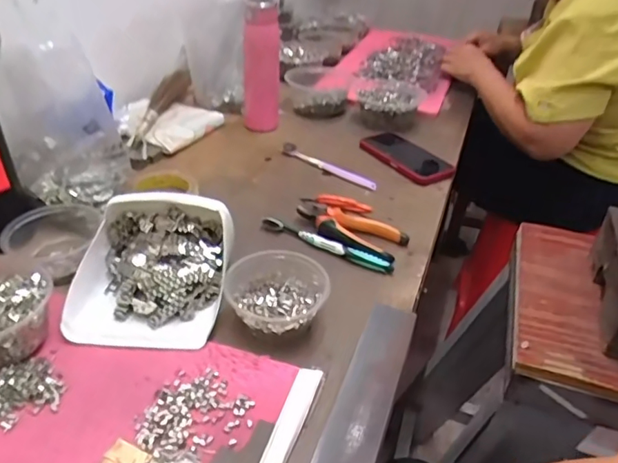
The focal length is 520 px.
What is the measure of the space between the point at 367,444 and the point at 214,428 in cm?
13.0

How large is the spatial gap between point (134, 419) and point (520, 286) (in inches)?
19.49

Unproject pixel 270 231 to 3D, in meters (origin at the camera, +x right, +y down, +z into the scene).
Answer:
(-0.052, 0.000, 0.695)

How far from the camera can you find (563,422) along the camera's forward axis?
23.19 inches

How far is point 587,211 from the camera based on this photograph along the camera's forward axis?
1.310 metres

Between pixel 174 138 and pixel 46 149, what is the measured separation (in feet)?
0.673

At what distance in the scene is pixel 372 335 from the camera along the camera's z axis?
1.738 feet

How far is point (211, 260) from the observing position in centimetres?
57.5

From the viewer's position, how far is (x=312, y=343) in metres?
0.539

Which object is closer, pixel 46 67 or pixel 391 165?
pixel 46 67

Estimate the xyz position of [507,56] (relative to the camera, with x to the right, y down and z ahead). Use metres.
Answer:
(0.485, -0.429, 1.271)

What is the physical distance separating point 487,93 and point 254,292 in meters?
0.724

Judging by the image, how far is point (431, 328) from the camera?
1558 millimetres

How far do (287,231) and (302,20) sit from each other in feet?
3.075

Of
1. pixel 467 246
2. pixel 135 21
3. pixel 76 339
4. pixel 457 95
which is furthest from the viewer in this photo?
pixel 467 246

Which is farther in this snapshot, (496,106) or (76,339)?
(496,106)

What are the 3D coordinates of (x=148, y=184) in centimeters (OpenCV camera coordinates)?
(-23.4, -6.8, 75.8)

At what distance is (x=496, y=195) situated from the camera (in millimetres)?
1287

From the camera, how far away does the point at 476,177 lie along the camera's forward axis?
125.2 centimetres

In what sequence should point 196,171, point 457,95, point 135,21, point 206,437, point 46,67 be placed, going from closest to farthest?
point 206,437, point 46,67, point 196,171, point 135,21, point 457,95

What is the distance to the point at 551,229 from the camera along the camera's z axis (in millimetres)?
793

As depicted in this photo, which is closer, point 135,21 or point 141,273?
point 141,273

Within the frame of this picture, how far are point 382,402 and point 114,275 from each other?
0.322 m
